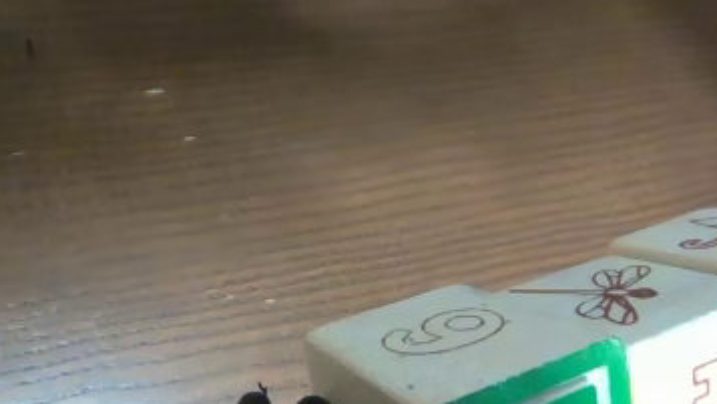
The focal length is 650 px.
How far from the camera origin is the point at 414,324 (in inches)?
3.54

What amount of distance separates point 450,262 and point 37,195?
0.142m

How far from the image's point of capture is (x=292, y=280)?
21.4cm

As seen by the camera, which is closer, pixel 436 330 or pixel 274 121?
pixel 436 330

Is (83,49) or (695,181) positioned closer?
(83,49)

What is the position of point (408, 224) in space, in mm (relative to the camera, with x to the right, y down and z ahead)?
(17, 8, 235)

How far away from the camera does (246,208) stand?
20.8 centimetres

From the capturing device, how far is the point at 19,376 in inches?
6.90

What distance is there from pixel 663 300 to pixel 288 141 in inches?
5.61

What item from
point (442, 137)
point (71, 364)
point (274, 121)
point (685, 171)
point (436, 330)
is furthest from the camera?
point (685, 171)

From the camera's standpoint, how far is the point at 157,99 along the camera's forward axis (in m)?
0.196

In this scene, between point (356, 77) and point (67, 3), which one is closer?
point (67, 3)

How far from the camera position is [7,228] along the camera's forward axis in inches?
6.90

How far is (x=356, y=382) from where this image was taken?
0.081 meters

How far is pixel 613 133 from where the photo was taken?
280mm

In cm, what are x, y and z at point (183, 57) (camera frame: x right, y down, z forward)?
(-5.5, -4.6, 20.0)

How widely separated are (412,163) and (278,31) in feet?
0.218

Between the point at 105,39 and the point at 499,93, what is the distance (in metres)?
0.145

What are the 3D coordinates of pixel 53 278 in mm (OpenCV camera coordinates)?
(-89, 22, 180)

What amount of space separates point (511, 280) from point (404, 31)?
10.1 centimetres

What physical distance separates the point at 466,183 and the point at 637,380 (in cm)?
16.7

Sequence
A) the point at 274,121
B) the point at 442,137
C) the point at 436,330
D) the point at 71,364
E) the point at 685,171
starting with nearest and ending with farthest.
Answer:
the point at 436,330 → the point at 71,364 → the point at 274,121 → the point at 442,137 → the point at 685,171

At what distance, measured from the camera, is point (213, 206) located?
0.203m
